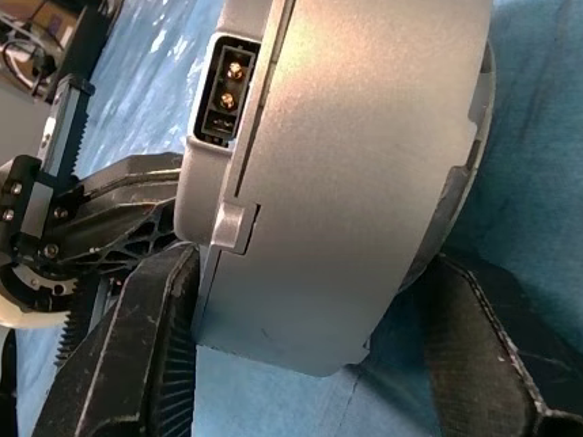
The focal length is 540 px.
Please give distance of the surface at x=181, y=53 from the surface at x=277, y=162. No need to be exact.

Somewhere around 31 cm.

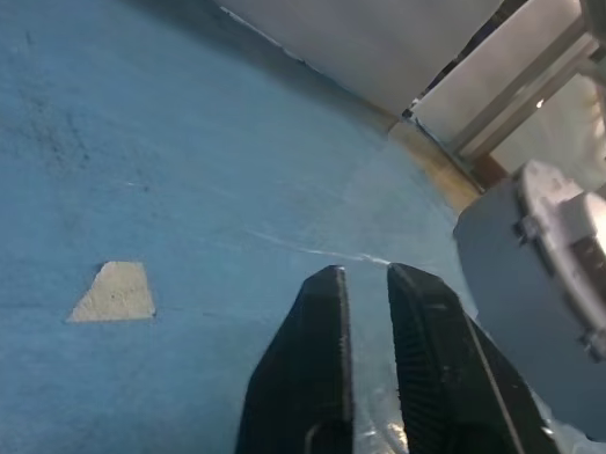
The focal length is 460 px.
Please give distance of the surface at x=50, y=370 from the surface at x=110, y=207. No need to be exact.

Somewhere around 8 cm.

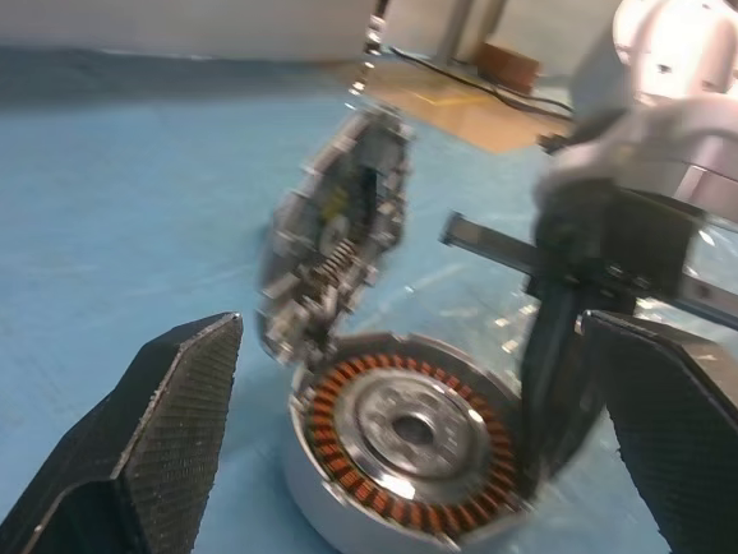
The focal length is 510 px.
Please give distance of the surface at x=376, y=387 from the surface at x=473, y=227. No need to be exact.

Somewhere around 8 cm.

